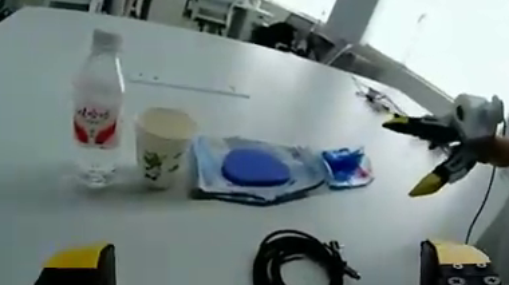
Were the plastic bottle at [99, 83] and the blue disc at [248, 167] swapped, would the camera then see the blue disc at [248, 167] to the left or right of the plastic bottle at [99, 83]?
Answer:
Left
To separate the small blue packet at [348, 165] from the blue disc at [248, 167] by inserting the gripper between them, on which side of the small blue packet at [348, 165] does it enter in the image, left or right?
Answer:
Left
For a time-of-flight sensor at the lens, would the plastic bottle at [99, 83] or the small blue packet at [348, 165] return its echo later? Answer the small blue packet at [348, 165] or the plastic bottle at [99, 83].
Answer:
The small blue packet
The arm nudges the plastic bottle at [99, 83] directly toward the small blue packet at [348, 165]. In which image direction does the plastic bottle at [99, 83] move, right or left?
Answer:
Right
Suppose a haze effect is added that grows stronger toward the bottom of the picture; which of the plastic bottle at [99, 83] or the paper cup at [165, 130] looks hazier?
Answer:
The paper cup
From the point of view of a person staring straight into this camera, is the paper cup at [165, 130] toward their right or left?
Answer:
Right
